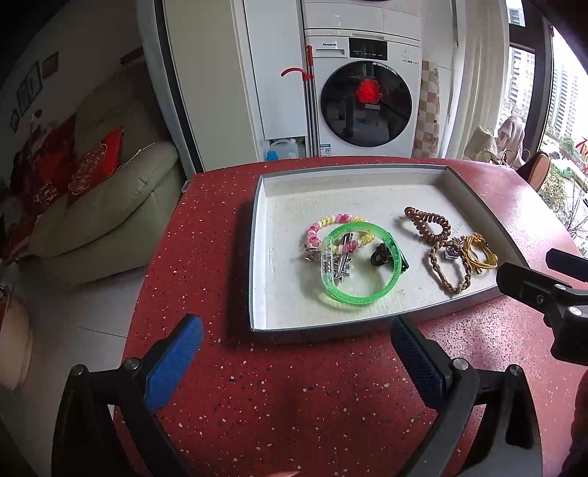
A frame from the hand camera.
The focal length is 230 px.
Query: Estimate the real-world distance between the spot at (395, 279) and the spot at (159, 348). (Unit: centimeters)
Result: Roughly 17.7 centimeters
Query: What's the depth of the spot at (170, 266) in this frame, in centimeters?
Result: Roughly 24.7 centimeters
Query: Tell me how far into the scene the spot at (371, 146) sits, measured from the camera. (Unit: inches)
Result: Roughly 44.2 inches
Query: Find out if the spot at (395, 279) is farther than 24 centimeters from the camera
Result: No
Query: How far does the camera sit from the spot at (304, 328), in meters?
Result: Roughly 0.146 meters
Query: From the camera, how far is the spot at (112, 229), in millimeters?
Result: Roughly 659 millimeters
